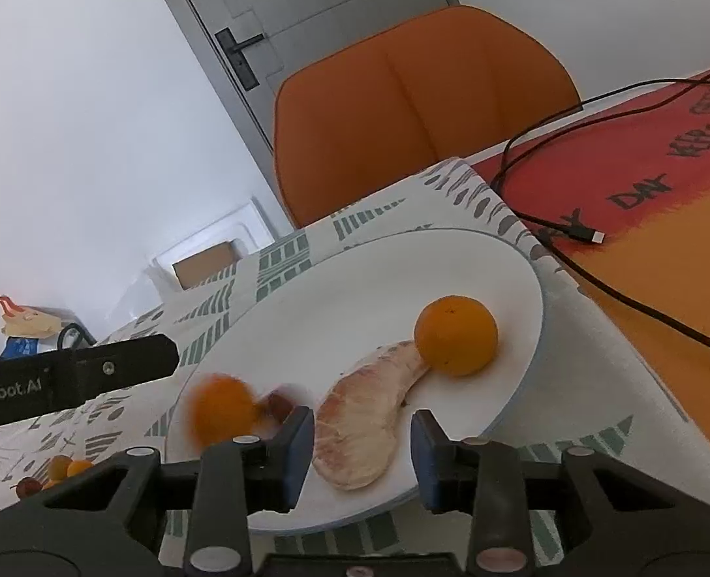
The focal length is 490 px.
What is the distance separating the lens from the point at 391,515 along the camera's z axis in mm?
187

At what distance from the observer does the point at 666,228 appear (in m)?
0.257

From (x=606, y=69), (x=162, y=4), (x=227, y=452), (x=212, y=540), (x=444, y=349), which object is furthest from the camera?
(x=162, y=4)

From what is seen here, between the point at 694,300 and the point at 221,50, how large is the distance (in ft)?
5.352

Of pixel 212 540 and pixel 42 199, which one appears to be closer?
pixel 212 540

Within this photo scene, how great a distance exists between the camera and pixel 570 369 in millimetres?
198

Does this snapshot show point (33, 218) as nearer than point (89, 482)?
No

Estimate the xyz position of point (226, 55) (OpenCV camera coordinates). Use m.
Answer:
(-0.437, -0.793, 1.481)

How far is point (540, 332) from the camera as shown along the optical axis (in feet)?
0.585

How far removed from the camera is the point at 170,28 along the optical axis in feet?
4.649

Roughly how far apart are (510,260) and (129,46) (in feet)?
5.543

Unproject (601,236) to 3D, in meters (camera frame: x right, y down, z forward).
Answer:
(0.154, -0.033, 0.276)

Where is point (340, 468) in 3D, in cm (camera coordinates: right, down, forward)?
(-0.6, 7.7, 20.0)

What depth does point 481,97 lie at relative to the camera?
27.73 inches

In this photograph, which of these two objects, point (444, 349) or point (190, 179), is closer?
point (444, 349)

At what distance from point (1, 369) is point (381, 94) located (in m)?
0.713

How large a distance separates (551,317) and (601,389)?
5.1cm

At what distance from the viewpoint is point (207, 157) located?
163.5 cm

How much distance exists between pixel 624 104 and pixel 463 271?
1.167 feet

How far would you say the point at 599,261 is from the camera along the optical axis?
0.264 meters

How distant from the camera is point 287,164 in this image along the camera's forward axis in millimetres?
693

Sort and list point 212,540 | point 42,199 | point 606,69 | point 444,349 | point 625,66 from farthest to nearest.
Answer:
point 42,199 > point 606,69 > point 625,66 > point 444,349 > point 212,540

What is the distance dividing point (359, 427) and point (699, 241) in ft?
0.725
